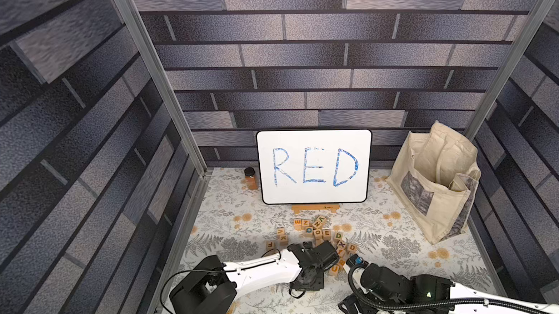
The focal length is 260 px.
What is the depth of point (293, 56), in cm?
88.4
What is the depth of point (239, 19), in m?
0.794
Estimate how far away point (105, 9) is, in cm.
69.5
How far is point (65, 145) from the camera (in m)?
0.572
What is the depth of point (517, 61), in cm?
85.7
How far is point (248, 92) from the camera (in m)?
0.977
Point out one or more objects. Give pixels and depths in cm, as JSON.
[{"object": "beige canvas tote bag", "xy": [433, 175], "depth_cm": 105.4}, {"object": "whiteboard with RED writing", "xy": [296, 166], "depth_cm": 97.9}, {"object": "wooden whiteboard stand", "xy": [296, 207], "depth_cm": 105.8}, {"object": "small brown spice jar", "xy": [251, 179], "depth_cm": 110.1}]
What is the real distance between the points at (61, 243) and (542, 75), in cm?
132.8
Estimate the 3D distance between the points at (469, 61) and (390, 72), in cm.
26.8
